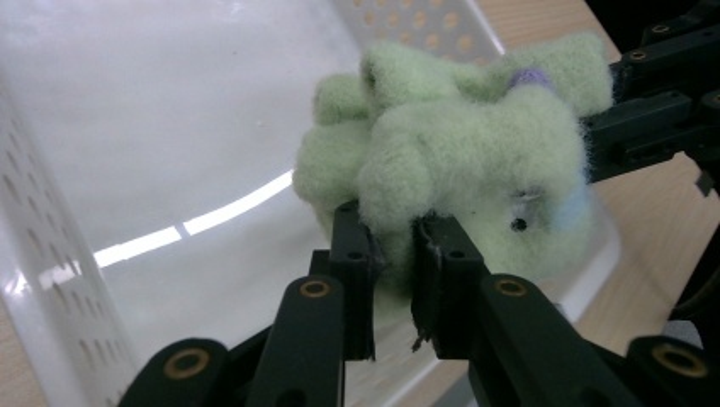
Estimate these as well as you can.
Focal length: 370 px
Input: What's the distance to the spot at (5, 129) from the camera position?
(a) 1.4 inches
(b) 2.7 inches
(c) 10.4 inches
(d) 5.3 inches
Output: (d) 5.3 inches
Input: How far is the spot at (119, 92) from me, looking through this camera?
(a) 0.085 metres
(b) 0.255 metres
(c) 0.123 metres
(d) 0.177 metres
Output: (d) 0.177 metres
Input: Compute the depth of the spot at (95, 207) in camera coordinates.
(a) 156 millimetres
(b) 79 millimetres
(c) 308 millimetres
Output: (a) 156 millimetres
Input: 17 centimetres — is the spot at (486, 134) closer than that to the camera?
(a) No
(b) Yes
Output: (b) Yes
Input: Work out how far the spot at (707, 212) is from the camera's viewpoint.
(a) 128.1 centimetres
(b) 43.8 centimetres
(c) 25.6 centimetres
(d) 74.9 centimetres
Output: (b) 43.8 centimetres
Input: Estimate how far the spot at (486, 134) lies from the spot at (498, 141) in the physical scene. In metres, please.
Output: 0.003 metres
